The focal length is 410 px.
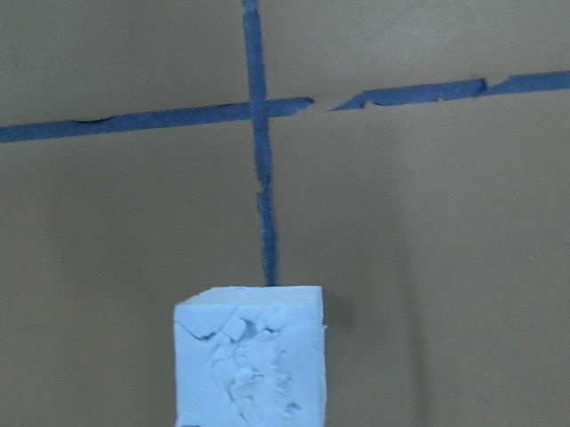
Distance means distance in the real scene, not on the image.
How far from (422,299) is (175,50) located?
0.20 metres

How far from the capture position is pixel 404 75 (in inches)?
9.11

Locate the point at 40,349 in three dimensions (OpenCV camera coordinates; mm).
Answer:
(-143, 80, 239)

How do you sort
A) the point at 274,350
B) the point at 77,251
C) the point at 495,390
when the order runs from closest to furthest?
the point at 274,350 < the point at 495,390 < the point at 77,251

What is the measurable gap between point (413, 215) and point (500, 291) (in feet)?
0.20

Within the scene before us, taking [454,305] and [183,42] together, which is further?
[183,42]

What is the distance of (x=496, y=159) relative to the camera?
225 mm

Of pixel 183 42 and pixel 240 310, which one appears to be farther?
pixel 183 42

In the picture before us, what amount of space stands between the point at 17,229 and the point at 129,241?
0.07 m

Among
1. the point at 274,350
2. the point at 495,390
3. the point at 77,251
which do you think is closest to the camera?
the point at 274,350

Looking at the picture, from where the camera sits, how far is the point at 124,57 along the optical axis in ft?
0.81

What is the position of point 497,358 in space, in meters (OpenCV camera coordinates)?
(0.112, 0.078, 0.218)

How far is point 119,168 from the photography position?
9.52 inches

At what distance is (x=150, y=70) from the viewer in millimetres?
244

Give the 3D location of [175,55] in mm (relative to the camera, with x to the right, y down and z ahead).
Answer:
(-65, -93, 243)

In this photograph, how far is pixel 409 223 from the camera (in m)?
0.23

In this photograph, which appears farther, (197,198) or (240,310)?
(197,198)

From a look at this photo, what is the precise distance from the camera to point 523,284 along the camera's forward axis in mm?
219

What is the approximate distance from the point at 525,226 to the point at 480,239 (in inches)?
0.96

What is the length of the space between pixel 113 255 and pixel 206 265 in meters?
0.06

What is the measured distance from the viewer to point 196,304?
0.17 meters

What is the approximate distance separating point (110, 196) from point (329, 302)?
140 mm

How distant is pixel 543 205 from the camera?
0.22 metres
